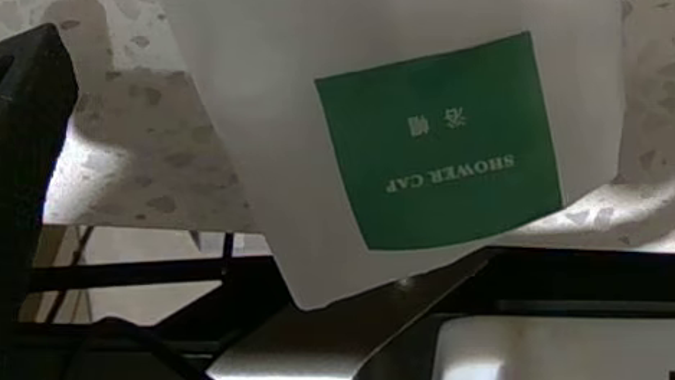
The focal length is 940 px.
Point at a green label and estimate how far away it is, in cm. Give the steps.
Location: (435, 120)
Endpoints: (340, 172), (547, 124)
Apparent size = sqrt((547 - 340)^2 + (172 - 124)^2) = 212 px
True size ≈ 2.9 cm
Distance = focal length * true size / apparent size = 940 * 2.9 / 212 = 12.9 cm
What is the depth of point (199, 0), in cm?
12.2
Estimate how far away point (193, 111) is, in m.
0.157
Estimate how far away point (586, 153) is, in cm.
13.1
